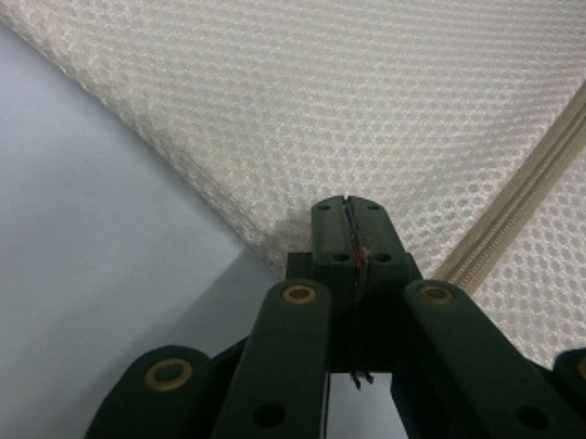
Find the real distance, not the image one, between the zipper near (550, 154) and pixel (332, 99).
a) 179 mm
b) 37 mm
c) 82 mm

c)

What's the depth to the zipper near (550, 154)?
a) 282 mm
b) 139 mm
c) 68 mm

b)

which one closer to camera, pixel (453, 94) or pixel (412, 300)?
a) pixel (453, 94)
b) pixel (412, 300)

b)

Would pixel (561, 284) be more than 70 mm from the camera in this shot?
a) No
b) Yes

b)

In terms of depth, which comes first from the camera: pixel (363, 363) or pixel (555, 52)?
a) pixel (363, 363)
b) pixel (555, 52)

a)

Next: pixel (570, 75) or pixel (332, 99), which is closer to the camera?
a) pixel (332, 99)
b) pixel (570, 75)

a)

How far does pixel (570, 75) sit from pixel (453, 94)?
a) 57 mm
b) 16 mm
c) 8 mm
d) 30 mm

a)

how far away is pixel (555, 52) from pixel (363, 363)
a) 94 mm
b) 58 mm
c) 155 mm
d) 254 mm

c)

